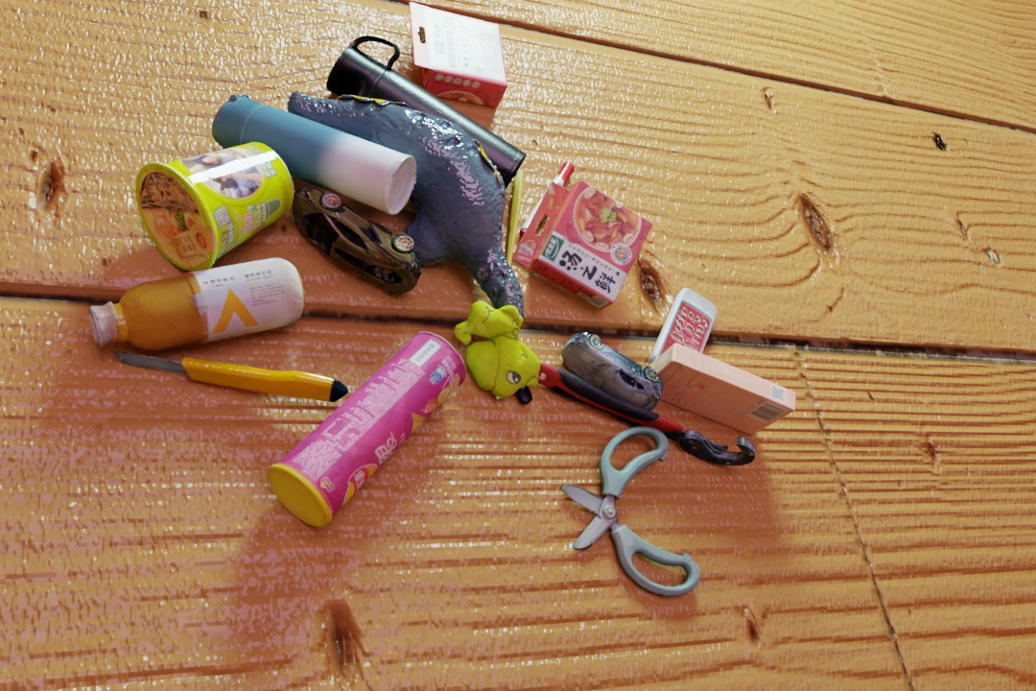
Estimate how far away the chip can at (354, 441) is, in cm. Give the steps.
Edge pixels: (450, 343), (286, 507)
Real span across the view: about 21.9 cm
Span in the image = sqrt((450 - 286)^2 + (507 - 343)^2) = 232 px
Focal length: about 880 px
Distance = focal length * real span / span in the image = 880 * 21.9 / 232 = 83.1 cm
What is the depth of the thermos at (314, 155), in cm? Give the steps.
Edge pixels: (217, 112), (413, 190)
Real span across the view: about 22.2 cm
Span in the image = sqrt((413 - 217)^2 + (190 - 112)^2) = 211 px
Distance = focal length * real span / span in the image = 880 * 22.2 / 211 = 92.6 cm
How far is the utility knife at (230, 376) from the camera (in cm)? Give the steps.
Edge pixels: (120, 361), (349, 391)
Real span across the view: about 21.4 cm
Span in the image = sqrt((349 - 120)^2 + (391 - 361)^2) = 231 px
Distance = focal length * real span / span in the image = 880 * 21.4 / 231 = 81.5 cm
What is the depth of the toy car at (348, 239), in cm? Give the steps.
Edge pixels: (292, 201), (420, 276)
Real span across the view: about 15.5 cm
Span in the image = sqrt((420 - 292)^2 + (276 - 201)^2) = 148 px
Distance = focal length * real span / span in the image = 880 * 15.5 / 148 = 92.2 cm
